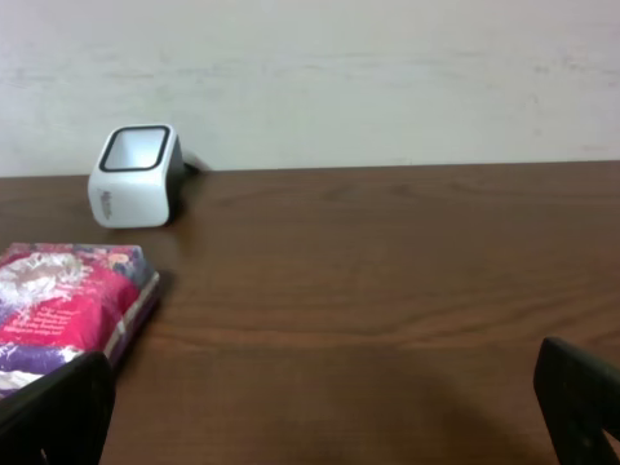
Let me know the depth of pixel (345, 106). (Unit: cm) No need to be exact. 56
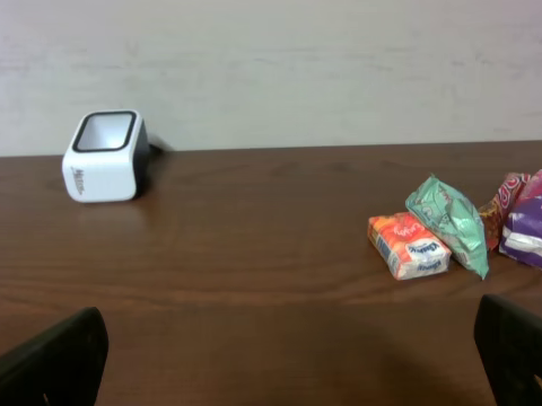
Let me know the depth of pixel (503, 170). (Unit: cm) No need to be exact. 52
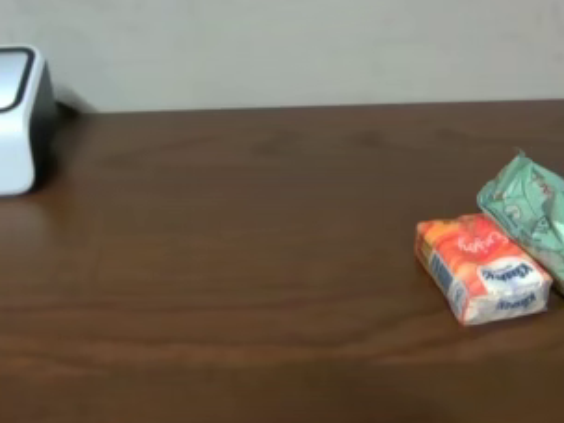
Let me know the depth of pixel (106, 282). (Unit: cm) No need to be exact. 39
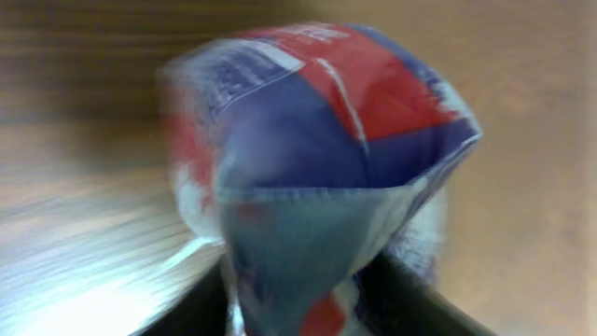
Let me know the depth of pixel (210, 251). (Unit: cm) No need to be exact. 17
